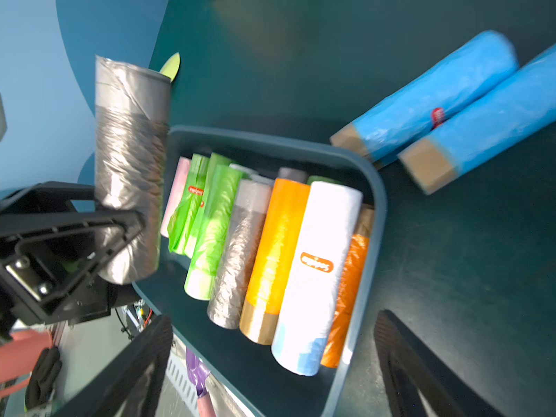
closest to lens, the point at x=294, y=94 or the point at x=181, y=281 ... the point at x=294, y=94
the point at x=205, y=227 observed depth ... 271 mm
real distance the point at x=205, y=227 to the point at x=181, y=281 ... 167 mm
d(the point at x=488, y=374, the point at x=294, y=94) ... 338 mm
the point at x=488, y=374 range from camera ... 209 mm
